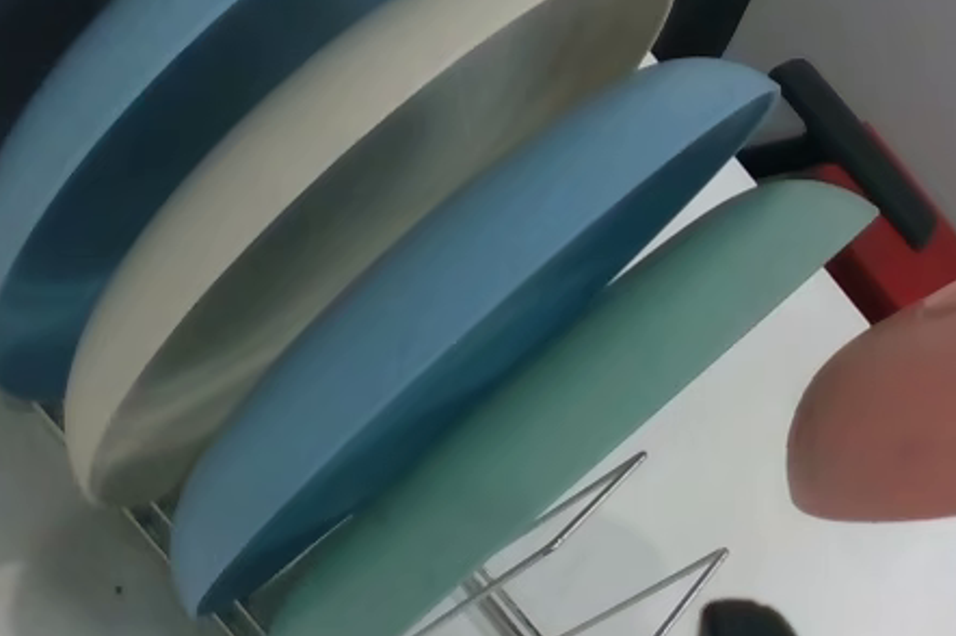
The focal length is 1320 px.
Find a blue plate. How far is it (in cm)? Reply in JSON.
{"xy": [507, 265], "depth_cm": 26.5}
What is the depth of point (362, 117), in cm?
26.3
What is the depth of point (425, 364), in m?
0.263
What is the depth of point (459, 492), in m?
0.282
